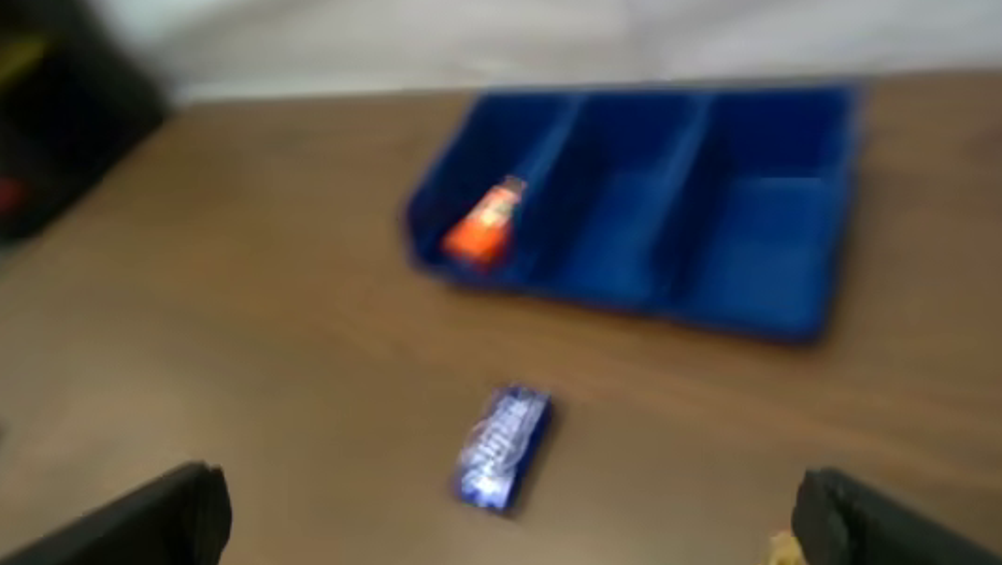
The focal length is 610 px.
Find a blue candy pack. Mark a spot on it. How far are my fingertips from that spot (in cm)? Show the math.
Where the fingertips would meet: at (520, 469), depth ≈ 9.9 cm
Blue candy pack: at (511, 427), depth ≈ 38.1 cm
Forward = object depth - fingertip depth = 38.1 - 9.9 = 28.2 cm
Right of the fingertips ≈ -0.5 cm
Down from the fingertips ≈ 6.0 cm
Distance = sqrt(forward^2 + right^2 + down^2) = sqrt(28.2^2 + (-0.5)^2 + 6.0^2) = 28.8 cm
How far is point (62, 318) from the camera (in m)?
0.676
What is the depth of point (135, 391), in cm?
55.6
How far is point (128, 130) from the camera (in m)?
0.961
